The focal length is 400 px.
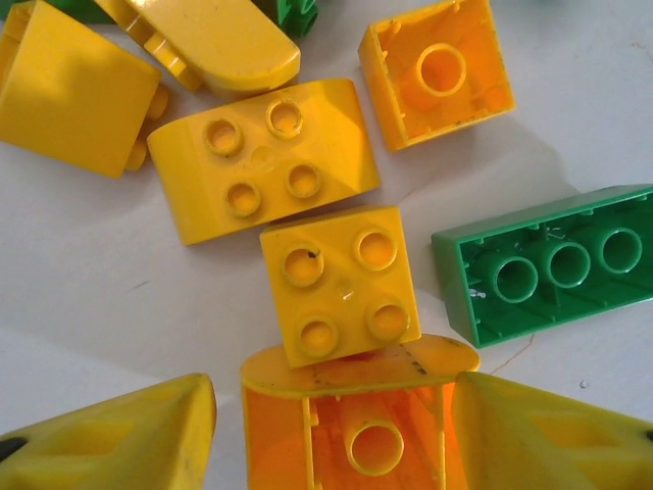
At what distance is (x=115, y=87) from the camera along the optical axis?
98mm

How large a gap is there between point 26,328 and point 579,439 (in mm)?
145

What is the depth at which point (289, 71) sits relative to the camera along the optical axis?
9.5cm

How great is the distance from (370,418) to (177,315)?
0.222 feet

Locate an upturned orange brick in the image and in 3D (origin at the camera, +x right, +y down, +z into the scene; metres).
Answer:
(296, 428), at (-0.007, 0.042, 0.092)

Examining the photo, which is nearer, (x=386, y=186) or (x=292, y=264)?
(x=292, y=264)

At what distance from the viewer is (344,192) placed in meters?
0.106

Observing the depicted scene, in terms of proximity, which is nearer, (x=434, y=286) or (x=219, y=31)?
(x=219, y=31)

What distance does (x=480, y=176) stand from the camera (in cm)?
12.8

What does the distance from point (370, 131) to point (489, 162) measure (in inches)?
1.56

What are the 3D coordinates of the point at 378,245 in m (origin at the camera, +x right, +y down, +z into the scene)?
(0.011, 0.000, 0.087)

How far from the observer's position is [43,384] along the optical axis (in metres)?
0.123

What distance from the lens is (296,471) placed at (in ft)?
0.303

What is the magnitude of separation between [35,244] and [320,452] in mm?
101

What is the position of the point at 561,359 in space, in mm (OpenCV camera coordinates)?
(81, 40, 138)

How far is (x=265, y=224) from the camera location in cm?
12.3

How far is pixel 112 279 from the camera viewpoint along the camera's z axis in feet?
0.397
